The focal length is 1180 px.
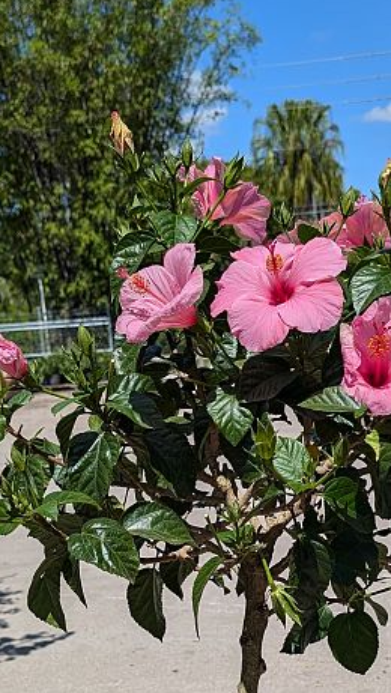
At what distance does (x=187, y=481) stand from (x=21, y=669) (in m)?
4.31

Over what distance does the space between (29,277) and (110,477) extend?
24146mm

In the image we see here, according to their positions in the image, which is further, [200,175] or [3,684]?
[3,684]

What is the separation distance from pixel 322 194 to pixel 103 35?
28.2m

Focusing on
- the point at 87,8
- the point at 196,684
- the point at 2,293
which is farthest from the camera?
the point at 2,293

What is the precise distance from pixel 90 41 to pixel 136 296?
23571mm

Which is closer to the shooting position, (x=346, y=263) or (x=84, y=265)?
(x=346, y=263)

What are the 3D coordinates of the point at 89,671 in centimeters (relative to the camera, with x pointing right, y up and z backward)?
(-52, -159, -567)

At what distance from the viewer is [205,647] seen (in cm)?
603

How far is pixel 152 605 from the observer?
187cm

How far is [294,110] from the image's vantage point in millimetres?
53335

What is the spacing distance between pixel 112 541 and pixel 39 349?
856 inches

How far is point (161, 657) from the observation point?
5.84 m

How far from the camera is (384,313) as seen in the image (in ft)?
5.21

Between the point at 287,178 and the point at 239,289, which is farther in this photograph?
the point at 287,178

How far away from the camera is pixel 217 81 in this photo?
25887mm

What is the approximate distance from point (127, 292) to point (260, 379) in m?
0.24

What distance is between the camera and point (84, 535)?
1.63 m

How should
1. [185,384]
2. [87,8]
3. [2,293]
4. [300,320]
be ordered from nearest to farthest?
[300,320]
[185,384]
[87,8]
[2,293]

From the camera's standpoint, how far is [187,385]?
1.90 meters

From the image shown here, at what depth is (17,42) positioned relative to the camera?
2485cm

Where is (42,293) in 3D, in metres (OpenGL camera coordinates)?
(-3.18, 1.07, -25.03)

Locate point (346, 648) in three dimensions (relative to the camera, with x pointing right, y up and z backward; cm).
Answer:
(23, -47, -177)
